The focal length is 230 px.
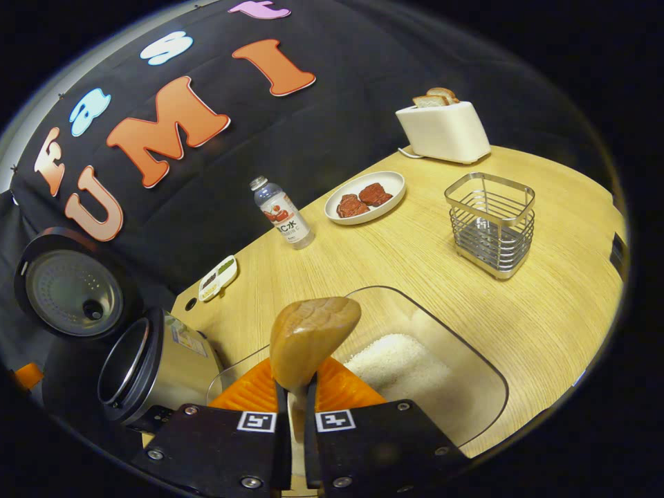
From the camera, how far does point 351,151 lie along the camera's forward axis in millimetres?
637

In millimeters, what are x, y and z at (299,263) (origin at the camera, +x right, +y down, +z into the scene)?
(-66, 33, 447)

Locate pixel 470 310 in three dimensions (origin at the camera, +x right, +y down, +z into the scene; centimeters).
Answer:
(15.6, 7.3, 20.1)

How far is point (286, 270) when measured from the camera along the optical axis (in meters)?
0.45

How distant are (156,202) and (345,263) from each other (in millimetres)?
617

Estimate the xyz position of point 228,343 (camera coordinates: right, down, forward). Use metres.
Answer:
(-0.184, 0.200, 0.343)

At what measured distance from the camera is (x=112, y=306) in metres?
0.20

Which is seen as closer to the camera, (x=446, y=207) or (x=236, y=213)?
(x=446, y=207)

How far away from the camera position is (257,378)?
9.3 cm

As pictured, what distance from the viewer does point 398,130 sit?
63.8cm

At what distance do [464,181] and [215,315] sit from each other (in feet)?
1.80

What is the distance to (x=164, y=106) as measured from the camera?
0.37 metres

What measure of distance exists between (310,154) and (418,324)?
586mm

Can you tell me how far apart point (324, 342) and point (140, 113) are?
793 millimetres

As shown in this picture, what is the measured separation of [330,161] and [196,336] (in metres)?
0.62

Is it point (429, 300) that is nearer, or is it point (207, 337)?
point (429, 300)

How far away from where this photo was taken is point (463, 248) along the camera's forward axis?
24.7 centimetres

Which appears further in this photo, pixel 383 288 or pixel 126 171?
pixel 126 171

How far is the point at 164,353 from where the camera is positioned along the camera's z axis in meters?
0.16

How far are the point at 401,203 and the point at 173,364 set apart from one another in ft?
1.57

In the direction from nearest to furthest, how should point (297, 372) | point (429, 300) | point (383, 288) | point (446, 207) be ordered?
1. point (297, 372)
2. point (429, 300)
3. point (383, 288)
4. point (446, 207)

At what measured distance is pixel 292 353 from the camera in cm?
8.1

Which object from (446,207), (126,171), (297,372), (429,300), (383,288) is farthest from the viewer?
(126,171)
